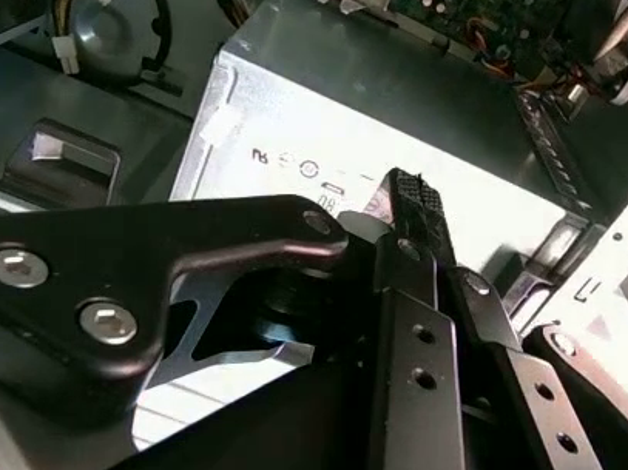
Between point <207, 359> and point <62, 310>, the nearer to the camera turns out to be point <62, 310>.
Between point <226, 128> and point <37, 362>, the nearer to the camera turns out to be point <37, 362>.
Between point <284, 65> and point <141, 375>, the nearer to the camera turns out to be point <141, 375>.
